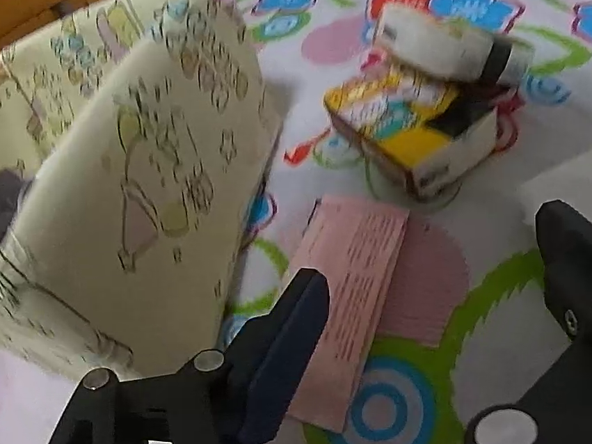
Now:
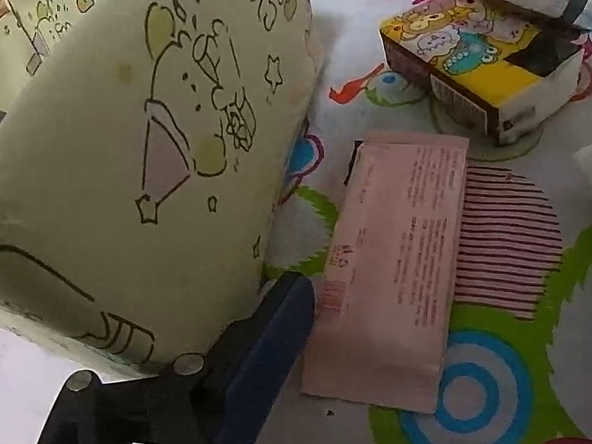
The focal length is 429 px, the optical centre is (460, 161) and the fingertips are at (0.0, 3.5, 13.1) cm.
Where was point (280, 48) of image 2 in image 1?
[233, 124]
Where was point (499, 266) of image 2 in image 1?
[414, 304]
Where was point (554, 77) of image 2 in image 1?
[466, 138]
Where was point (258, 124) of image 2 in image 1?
[215, 190]
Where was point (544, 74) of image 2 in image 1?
[456, 136]
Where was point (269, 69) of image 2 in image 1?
[224, 144]
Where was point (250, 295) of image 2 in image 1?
[214, 325]
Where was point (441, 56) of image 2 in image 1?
[368, 125]
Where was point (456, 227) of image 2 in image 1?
[382, 278]
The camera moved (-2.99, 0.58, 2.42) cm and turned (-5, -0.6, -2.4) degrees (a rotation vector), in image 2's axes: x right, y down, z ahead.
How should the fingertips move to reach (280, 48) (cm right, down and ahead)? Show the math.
In image 1: (233, 124)
Lens distortion: too large to triangulate
Depth by eye ≈ 13.7 cm
Right of the camera ≈ -6.3 cm
Down from the camera ≈ -4.0 cm
Offset = (right, down, depth) - fingertips = (-6.3, -4.0, 13.7) - (0.0, 3.5, 13.1) = (-6.3, -7.5, 0.6) cm
Is that point where the fingertips would close? no
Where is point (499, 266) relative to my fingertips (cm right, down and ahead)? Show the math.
In image 1: (414, 304)
Lens distortion: small
With the camera's turn undone = (414, 304) rotated by (5, 0.6, 2.4) degrees = (415, 261)
Shift in x = 415 - 499 = -84 px
Pixels from centre = 415 - 460 = -45 px
Depth = (focal length × move right - pixels from centre × move ahead) / shift = (429 × (-2.99) - (-45) × 2.42) / (-84) = (-1282.71 - (-108.9)) / (-84) = -1173.81 / (-84) = 14.0 cm
Right of the camera = (x - centre x) × depth / focal length = (499 - 460) × 14.0 / 429 = 1.3 cm
Down from the camera = (y - centre y) × depth / focal length = (266 - 161) × 14.0 / 429 = 3.4 cm
Offset = (right, down, depth) - fingertips = (1.3, 3.4, 14.0) - (0.0, 3.5, 13.1) = (1.3, -0.1, 0.9) cm
Is that point where the fingertips would close? maybe
